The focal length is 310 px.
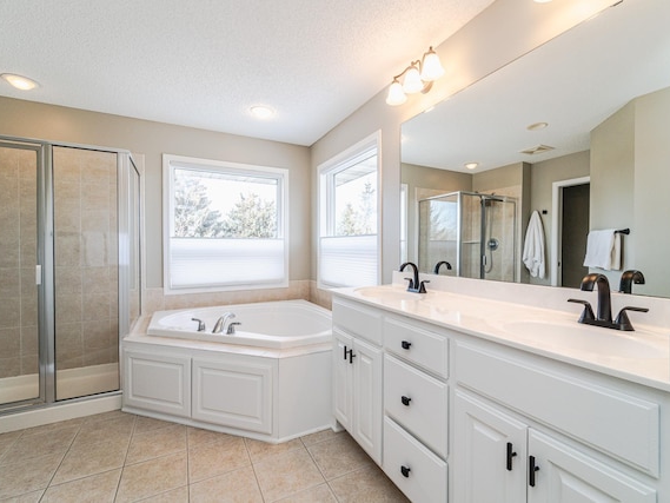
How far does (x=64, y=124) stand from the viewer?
2622 mm

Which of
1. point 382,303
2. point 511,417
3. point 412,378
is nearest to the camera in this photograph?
point 511,417

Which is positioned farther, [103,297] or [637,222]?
[103,297]

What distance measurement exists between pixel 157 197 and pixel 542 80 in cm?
303

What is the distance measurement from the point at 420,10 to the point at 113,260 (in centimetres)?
284

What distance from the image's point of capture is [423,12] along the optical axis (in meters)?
1.51

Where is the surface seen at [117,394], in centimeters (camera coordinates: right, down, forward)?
(-162, 106, 236)

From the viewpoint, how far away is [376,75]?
207 centimetres

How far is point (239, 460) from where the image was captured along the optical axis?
69.5 inches

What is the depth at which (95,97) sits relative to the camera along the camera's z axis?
244 cm

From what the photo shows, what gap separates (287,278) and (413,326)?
7.67 ft

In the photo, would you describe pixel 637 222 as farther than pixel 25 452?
No

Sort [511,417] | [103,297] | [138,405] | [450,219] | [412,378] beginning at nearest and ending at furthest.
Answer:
[511,417] → [412,378] → [450,219] → [138,405] → [103,297]

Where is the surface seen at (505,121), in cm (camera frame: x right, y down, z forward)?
(84, -63, 148)

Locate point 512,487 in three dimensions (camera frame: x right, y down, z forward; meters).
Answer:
(0.52, 0.69, 0.89)

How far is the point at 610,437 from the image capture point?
0.68 metres

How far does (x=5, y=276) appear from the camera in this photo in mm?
2452

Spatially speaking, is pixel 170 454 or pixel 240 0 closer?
pixel 240 0

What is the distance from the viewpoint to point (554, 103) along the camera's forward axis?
127 cm

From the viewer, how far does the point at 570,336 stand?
1.06 metres

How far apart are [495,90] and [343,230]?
1782 millimetres

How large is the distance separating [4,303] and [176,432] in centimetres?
174

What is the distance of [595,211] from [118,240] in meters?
3.14
